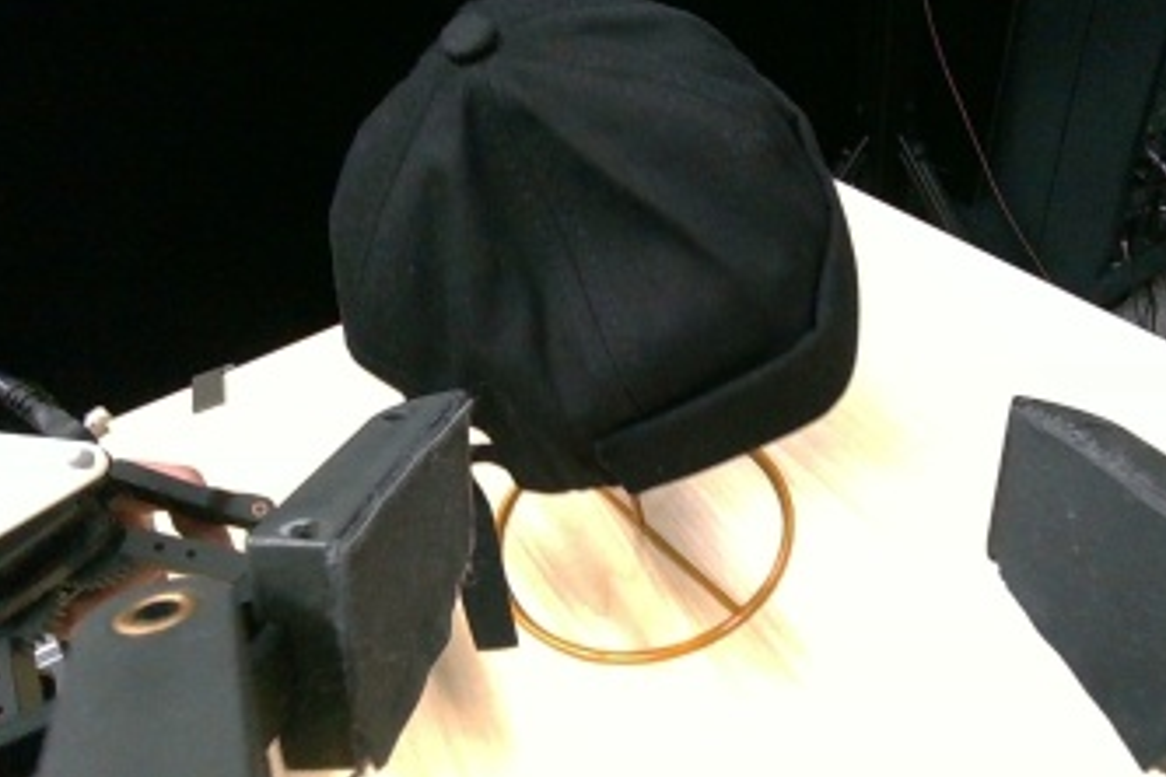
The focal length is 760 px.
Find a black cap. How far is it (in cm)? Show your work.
Position in the image: (593, 257)
Opposite edges: (395, 89), (822, 412)
Span in pixels = √((822 − 395)² + (412 − 89)²) = 535 px
Actual span ≈ 16.3 cm
Depth = focal length × actual span / span in pixels = 760 × 16.3 / 535 = 23.2 cm
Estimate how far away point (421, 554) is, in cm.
8.0
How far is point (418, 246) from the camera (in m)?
0.221
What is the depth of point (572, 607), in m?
0.370
